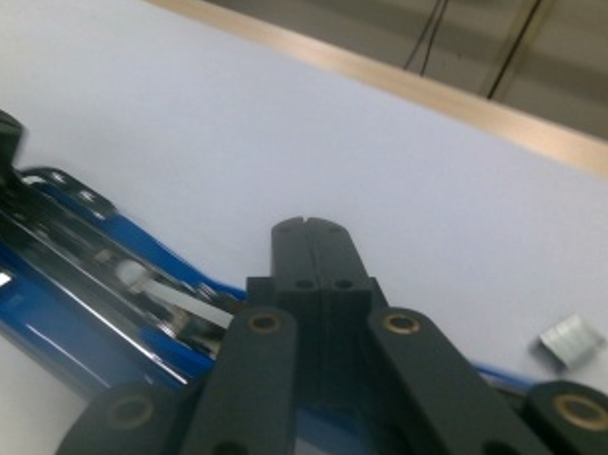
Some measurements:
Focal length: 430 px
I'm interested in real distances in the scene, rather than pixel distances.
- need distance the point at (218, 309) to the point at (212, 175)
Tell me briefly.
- I get 11 cm.
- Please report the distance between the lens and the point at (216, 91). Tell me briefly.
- The point at (216, 91) sits about 27 cm away.
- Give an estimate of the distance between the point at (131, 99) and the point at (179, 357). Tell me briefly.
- approx 20 cm
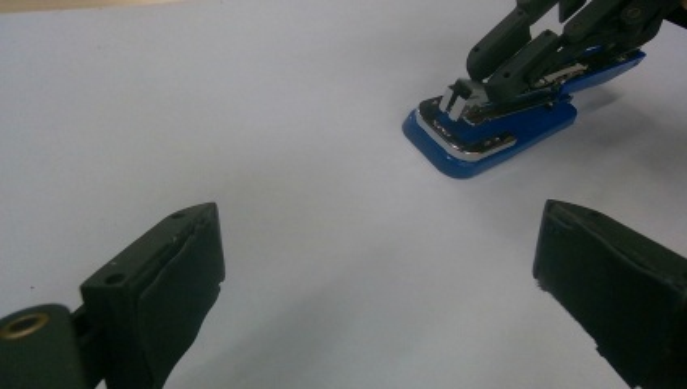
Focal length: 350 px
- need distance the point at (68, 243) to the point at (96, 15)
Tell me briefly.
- I get 21 cm.
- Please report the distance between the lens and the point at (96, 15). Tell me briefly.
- The point at (96, 15) sits about 26 cm away.
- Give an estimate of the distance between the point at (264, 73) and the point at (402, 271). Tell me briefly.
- approx 17 cm
